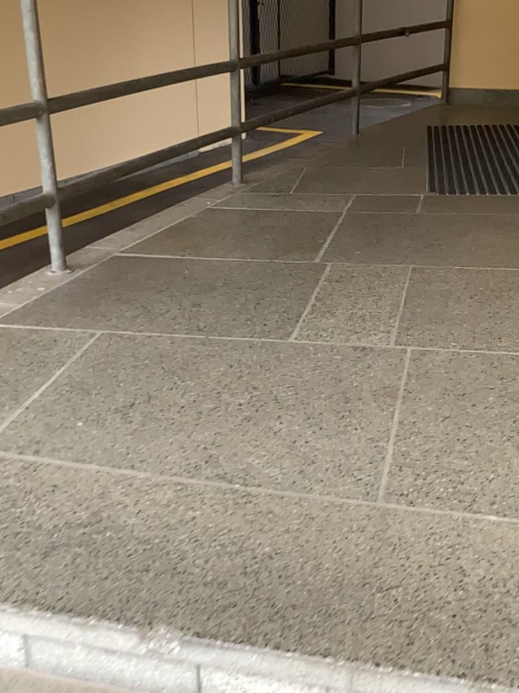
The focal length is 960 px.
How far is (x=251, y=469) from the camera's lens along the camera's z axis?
1.70 meters

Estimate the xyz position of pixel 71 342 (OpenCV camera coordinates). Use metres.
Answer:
(-0.45, -0.01, 2.31)

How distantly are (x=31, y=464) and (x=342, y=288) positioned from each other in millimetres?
1182

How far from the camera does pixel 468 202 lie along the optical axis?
359 cm

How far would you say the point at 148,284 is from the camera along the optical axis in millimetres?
2733

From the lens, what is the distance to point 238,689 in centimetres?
132

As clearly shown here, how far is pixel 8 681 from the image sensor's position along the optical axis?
139 cm

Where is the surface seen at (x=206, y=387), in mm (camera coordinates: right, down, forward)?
(-112, 88, 2041)

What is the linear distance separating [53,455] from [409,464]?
65 cm

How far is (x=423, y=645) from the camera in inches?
48.9

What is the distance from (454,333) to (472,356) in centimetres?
15

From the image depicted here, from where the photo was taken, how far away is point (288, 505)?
1580mm

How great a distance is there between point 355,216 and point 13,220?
1283 millimetres

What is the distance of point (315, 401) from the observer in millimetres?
1965

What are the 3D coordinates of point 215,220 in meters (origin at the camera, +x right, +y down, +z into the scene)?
(-0.15, -0.43, 3.35)

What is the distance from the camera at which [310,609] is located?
131cm
